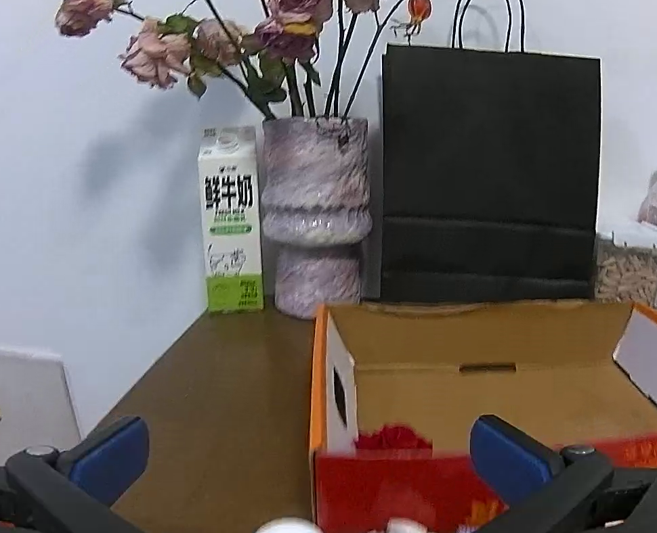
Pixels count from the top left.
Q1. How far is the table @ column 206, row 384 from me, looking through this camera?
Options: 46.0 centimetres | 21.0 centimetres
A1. 46.0 centimetres

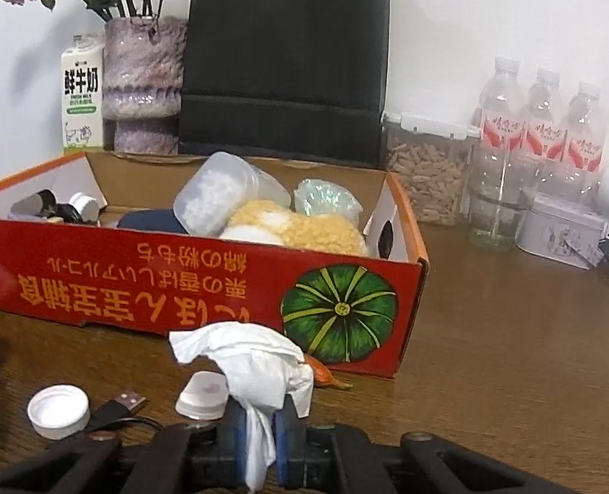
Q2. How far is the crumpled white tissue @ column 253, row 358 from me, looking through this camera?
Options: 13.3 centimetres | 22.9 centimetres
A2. 13.3 centimetres

